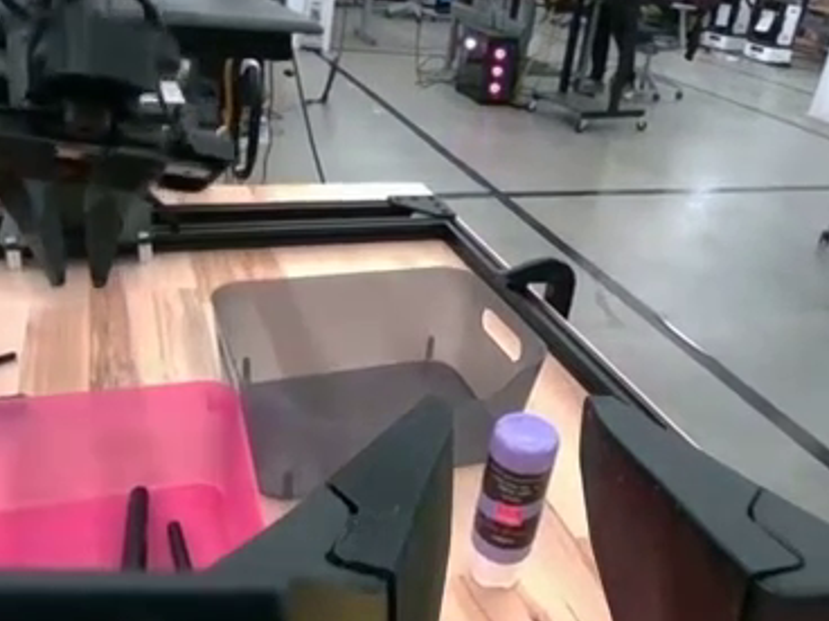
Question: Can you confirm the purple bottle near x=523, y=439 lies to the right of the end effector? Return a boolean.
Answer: true

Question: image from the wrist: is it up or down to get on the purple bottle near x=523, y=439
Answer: down

